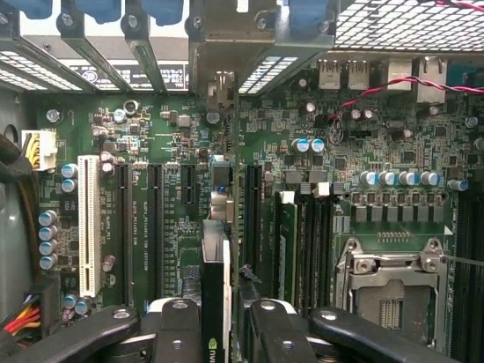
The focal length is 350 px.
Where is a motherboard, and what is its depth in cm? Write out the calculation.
Pixel: (332, 195)
Edge pixels: (40, 207), (457, 211)
Apparent size = sqrt((457 - 40)^2 + (211 - 207)^2) = 417 px
True size ≈ 27.2 cm
Depth = focal length * true size / apparent size = 350 * 27.2 / 417 = 22.8 cm
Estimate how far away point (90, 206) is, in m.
0.208
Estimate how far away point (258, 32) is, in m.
0.110
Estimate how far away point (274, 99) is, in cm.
22.0
